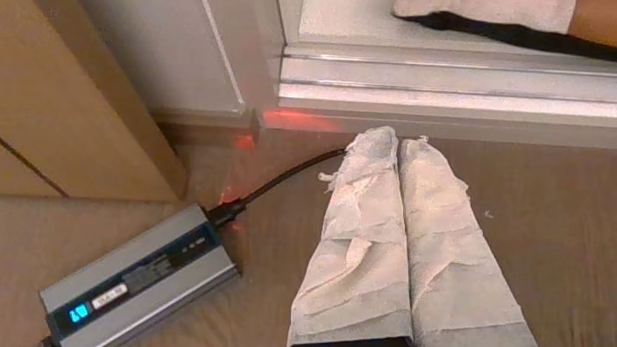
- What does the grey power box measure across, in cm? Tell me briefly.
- About 10.3 centimetres, judging by the image.
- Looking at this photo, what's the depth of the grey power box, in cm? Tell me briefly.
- Looks like 67.1 centimetres.
